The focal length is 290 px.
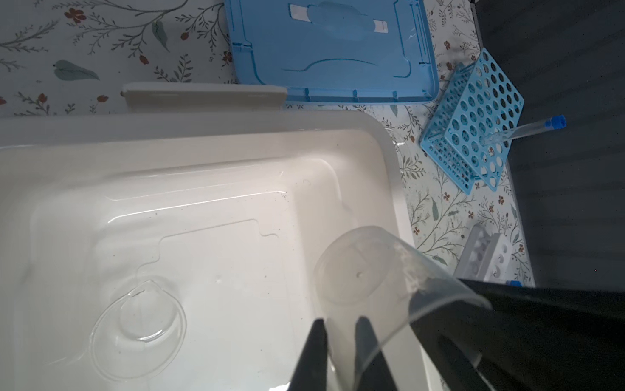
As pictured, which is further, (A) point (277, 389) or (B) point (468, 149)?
(B) point (468, 149)

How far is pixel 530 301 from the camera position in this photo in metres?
0.086

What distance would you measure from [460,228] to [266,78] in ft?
1.229

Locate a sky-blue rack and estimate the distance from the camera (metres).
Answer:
(475, 128), 0.420 metres

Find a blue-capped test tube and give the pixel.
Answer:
(524, 130)

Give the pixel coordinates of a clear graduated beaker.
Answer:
[373,270]

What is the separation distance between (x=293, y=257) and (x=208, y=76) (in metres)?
0.218

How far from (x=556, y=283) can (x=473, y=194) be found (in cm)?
28.0

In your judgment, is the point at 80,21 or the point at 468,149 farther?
the point at 468,149

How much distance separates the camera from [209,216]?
12.49 inches

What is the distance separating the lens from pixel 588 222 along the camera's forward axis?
0.484 m

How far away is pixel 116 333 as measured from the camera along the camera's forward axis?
11.04 inches

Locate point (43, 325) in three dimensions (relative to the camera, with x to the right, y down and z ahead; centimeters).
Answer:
(-15.1, 6.8, 18.5)

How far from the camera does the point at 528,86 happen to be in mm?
538

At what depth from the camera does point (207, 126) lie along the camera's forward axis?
0.520 ft

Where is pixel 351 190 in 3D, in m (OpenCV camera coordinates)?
(0.035, -0.005, 0.248)

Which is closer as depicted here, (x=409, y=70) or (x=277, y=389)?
(x=277, y=389)

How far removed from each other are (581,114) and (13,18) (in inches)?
30.69

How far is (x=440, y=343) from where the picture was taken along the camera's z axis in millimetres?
102

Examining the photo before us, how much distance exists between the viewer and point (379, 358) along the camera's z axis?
7.7cm
